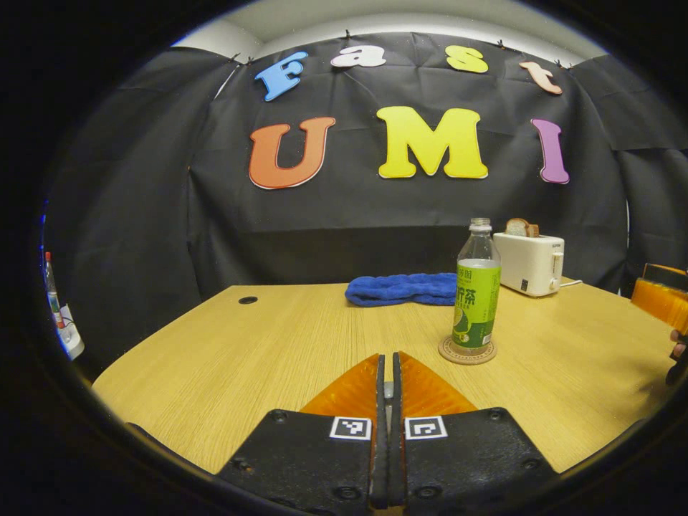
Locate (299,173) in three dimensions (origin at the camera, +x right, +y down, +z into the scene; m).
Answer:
(-0.148, -0.296, 0.660)

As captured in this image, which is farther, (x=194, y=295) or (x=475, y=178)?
(x=194, y=295)

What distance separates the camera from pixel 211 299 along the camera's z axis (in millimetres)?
573

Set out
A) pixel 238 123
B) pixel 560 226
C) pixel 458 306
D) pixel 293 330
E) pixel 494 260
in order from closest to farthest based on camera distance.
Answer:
1. pixel 494 260
2. pixel 458 306
3. pixel 293 330
4. pixel 560 226
5. pixel 238 123

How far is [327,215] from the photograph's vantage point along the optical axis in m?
0.648

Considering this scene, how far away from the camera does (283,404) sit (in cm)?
19.9

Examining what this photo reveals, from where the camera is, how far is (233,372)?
0.255 metres

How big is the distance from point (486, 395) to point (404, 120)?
0.783 meters

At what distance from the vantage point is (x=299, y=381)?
243 mm

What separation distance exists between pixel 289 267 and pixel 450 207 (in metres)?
0.516

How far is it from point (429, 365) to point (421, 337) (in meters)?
0.083

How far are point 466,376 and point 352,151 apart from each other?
27.05 inches

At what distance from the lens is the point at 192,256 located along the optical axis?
28.14 inches

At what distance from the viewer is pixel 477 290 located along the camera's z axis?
23.7 cm

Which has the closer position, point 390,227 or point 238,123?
point 390,227

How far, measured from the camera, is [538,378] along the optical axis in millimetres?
163

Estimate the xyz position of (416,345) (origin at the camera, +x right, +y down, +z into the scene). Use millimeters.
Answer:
(105, 150, 309)

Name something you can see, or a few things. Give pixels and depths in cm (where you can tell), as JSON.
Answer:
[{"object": "bench", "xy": [272, 344], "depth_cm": 33.9}, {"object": "coaster", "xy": [466, 351], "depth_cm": 25.2}, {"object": "blue cloth", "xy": [403, 288], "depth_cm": 48.9}, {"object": "water bottle", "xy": [478, 284]}]
